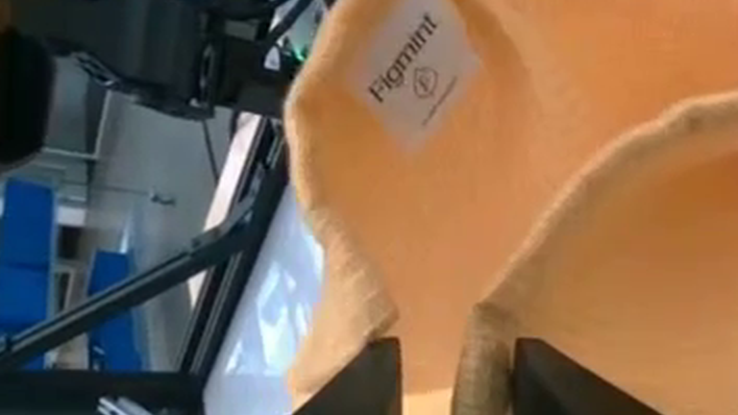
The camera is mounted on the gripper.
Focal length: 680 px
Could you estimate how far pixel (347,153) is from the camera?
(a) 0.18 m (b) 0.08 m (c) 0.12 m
c
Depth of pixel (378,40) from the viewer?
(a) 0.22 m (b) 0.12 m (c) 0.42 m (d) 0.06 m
b
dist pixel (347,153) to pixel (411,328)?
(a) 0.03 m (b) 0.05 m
a
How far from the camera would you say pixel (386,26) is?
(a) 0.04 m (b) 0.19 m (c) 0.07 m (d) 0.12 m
d
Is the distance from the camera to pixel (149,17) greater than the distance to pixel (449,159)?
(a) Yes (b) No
a
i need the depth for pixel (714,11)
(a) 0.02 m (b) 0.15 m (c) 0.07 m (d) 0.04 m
b
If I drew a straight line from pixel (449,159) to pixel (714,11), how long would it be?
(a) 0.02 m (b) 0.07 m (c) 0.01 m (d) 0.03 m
b
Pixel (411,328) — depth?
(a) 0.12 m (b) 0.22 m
a
